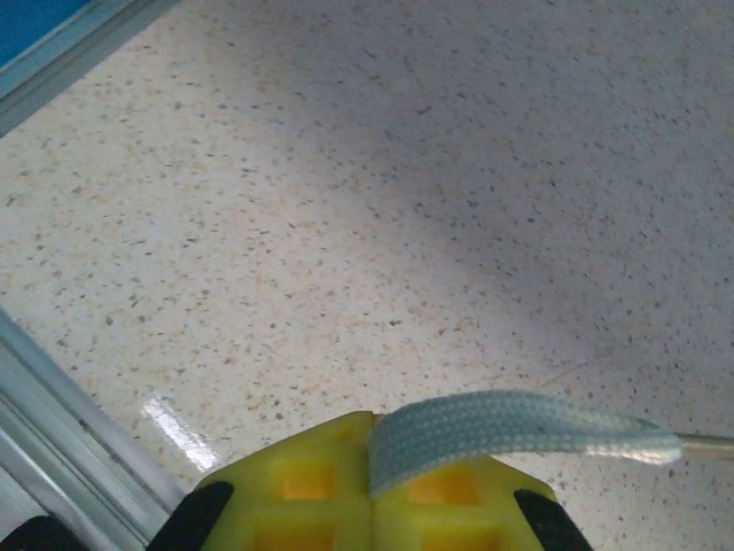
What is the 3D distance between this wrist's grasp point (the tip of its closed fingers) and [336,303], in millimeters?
146

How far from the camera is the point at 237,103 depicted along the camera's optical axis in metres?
0.24

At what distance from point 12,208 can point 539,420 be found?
257mm

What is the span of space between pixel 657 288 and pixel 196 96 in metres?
0.28

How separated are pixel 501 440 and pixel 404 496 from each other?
0.059ft

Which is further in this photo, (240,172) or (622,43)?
(622,43)

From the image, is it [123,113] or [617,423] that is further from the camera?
[123,113]

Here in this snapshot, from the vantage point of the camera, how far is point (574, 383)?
251 millimetres

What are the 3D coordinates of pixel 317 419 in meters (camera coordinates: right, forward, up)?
(-0.026, 0.231, -0.075)

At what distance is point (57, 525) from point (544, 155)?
0.32m

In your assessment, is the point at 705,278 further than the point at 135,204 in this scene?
Yes

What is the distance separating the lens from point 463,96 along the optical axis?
0.25 meters

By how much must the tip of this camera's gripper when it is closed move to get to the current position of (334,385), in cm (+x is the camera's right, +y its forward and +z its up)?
(-1.8, 14.0, -2.3)

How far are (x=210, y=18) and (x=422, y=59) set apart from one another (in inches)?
4.63

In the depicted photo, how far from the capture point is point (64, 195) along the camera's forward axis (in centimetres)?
22.2

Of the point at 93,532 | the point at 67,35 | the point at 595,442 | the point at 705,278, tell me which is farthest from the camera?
the point at 705,278

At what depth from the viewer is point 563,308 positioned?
0.25 m

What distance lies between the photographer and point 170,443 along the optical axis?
0.22 m

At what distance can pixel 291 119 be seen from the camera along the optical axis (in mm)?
240

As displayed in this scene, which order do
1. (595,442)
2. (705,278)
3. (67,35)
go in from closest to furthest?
(595,442), (67,35), (705,278)

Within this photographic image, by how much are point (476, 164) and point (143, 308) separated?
0.19 metres

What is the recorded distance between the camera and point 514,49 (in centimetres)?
26.0

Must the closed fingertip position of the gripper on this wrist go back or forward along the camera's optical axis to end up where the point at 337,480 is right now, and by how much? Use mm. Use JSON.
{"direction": "back", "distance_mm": 25}

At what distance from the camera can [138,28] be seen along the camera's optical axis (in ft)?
0.77

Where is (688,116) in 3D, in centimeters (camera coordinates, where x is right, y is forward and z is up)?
(19.8, 27.2, 9.7)

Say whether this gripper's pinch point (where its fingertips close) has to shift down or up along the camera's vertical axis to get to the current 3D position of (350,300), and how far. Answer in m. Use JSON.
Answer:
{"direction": "up", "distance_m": 0.021}

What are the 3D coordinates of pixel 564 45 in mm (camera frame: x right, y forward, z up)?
(118, 264, 137)
